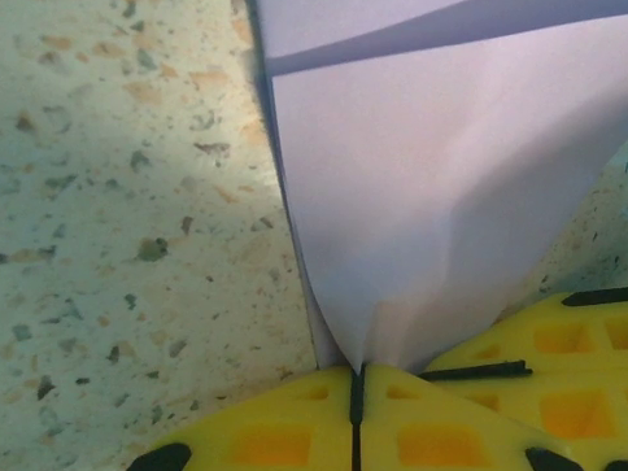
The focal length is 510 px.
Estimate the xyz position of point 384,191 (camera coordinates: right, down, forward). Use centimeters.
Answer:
(1.1, -0.7, 7.8)

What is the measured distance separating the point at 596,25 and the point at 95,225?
8.1cm

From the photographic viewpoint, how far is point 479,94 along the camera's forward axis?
0.249ft

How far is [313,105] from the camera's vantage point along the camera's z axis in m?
0.068

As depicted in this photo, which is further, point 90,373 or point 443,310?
point 443,310

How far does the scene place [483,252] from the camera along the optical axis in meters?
0.093

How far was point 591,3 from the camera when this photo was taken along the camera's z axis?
78 millimetres

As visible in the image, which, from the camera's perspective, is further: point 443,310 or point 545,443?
point 443,310

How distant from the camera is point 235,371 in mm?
82

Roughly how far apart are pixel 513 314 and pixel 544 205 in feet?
0.085

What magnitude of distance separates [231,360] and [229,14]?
0.050m

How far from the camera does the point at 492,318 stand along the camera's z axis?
0.102 meters

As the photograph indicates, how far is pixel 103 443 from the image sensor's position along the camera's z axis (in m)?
0.077

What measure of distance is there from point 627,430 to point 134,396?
0.072m

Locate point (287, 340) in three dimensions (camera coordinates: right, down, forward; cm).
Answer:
(-0.4, 1.7, 8.4)

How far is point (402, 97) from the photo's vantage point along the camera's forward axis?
72mm

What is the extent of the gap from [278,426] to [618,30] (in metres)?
0.082

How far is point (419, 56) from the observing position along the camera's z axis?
70 mm

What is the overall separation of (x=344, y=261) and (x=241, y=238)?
0.018m

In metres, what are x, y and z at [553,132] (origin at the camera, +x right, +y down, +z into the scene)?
(0.042, -0.018, 0.085)
